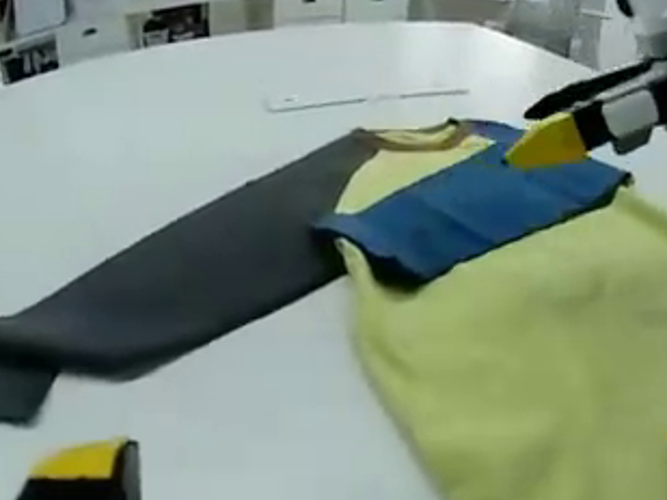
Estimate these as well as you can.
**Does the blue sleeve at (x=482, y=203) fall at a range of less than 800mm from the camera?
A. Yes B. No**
A. Yes

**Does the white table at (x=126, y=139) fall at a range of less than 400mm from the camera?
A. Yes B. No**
B. No

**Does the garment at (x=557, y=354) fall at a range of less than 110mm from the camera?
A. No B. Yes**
A. No

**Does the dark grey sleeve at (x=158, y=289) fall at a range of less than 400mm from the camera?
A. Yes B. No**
A. Yes

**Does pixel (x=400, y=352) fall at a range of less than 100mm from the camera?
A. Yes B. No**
B. No

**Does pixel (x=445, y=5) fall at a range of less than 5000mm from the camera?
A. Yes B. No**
A. Yes

